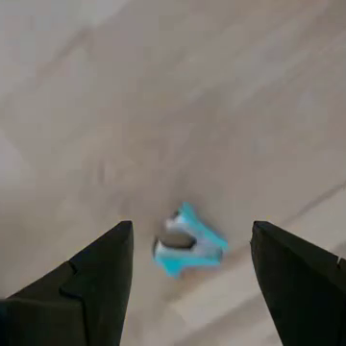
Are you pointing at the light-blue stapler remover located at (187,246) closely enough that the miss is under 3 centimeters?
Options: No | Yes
No
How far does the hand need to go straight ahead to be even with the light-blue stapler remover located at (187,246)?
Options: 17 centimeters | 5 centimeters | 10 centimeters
10 centimeters
